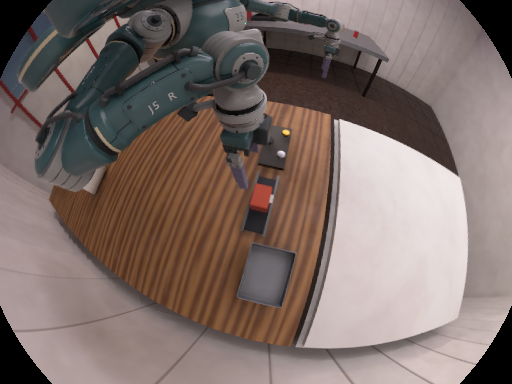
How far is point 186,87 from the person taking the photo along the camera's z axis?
0.116 meters

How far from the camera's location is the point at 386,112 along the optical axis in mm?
1966

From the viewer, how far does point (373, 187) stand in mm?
609

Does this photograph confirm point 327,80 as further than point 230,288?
Yes

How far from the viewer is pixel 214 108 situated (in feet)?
0.606

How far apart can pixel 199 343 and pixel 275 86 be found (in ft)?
9.119

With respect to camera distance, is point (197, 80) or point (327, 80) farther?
point (327, 80)

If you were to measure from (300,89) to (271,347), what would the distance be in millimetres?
2776

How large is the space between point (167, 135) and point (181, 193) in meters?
0.373

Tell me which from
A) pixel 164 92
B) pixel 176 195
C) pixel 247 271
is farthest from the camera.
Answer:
pixel 176 195

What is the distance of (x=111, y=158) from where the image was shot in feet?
0.386

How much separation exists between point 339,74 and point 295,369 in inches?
146.28

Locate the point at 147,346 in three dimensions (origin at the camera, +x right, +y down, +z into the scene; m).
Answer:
(-0.352, 0.501, 0.297)

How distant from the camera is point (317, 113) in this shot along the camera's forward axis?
0.801m

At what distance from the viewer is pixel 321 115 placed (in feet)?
2.609

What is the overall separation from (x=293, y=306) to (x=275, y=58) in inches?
141.73

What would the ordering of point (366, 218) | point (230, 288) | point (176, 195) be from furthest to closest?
1. point (176, 195)
2. point (366, 218)
3. point (230, 288)

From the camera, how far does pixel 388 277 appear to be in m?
0.470

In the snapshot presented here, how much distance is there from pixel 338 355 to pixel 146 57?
1200 millimetres

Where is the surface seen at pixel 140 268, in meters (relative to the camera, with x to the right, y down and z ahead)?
(-0.494, 0.327, 0.552)

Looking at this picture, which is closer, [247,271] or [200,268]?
[247,271]

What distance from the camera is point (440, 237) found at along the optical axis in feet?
1.601

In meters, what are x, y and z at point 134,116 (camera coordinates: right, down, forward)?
(-0.104, -0.065, 0.108)
